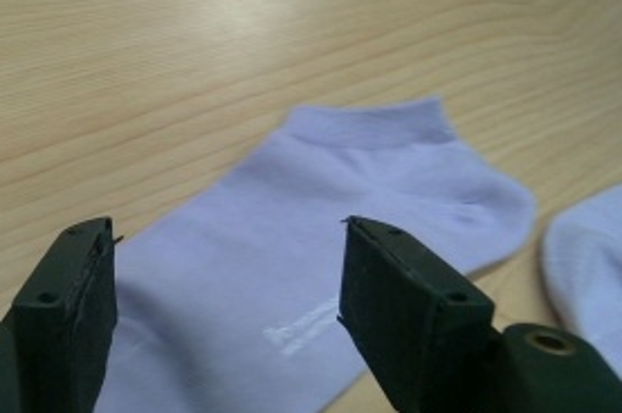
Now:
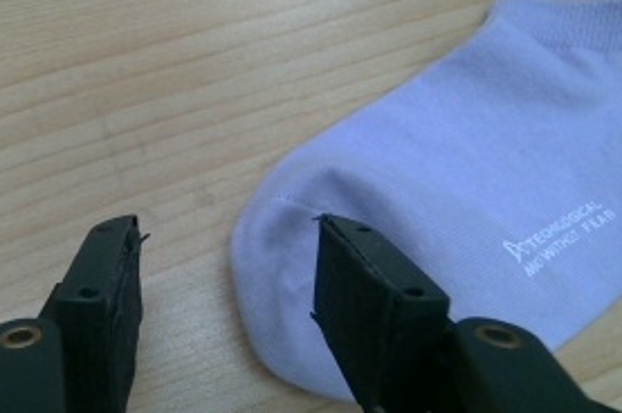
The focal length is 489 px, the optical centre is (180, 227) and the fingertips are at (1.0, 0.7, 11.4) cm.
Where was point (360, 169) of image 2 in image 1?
[155, 271]
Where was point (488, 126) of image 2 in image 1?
[274, 221]
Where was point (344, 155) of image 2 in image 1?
[148, 258]
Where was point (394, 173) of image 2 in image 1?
[184, 272]
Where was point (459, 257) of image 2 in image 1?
[220, 349]
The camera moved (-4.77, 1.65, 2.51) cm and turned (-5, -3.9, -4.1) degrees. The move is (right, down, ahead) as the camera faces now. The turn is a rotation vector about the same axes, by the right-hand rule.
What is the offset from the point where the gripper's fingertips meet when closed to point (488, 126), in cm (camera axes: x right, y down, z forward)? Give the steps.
In image 1: (274, 221)
Lens distortion: small
Corrected for the turn = (274, 221) rotated by (5, 3.9, 4.1) degrees = (311, 186)
Disparity in x = 311 - 488 = -177 px
Pixels from centre = 311 - 180 = 131 px
Depth = (focal length * move right - pixels from centre * move ahead) / disparity = (489 * (-4.77) - 131 * 2.51) / (-177) = (-2332.53 - 328.81) / (-177) = -2661.34 / (-177) = 15.0 cm
Right of the camera: about 9.6 cm
Down from the camera: about -3.1 cm
Offset = (right, down, depth) - fingertips = (9.6, -3.1, 15.0) - (1.0, 0.7, 11.4) = (8.6, -3.8, 3.6) cm
Between the fingers? no
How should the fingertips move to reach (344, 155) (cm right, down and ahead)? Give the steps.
In image 1: (148, 258)
Lens distortion: small
Corrected for the turn = (148, 258) rotated by (5, 3.9, 4.1) degrees = (181, 214)
Disparity in x = 181 - 344 = -163 px
Pixels from centre = 181 - 180 = 1 px
Depth = (focal length * move right - pixels from centre * move ahead) / disparity = (489 * (-4.77) - 1 * 2.51) / (-163) = (-2332.53 - 2.51) / (-163) = -2335.04 / (-163) = 14.3 cm
Right of the camera = (x - centre x) * depth / focal length = (344 - 180) * 14.3 / 489 = 4.8 cm
Down from the camera = (y - centre y) * depth / focal length = (155 - 227) * 14.3 / 489 = -2.1 cm
Offset = (right, down, depth) - fingertips = (4.8, -2.1, 14.3) - (1.0, 0.7, 11.4) = (3.8, -2.8, 2.9) cm
Between the fingers? no
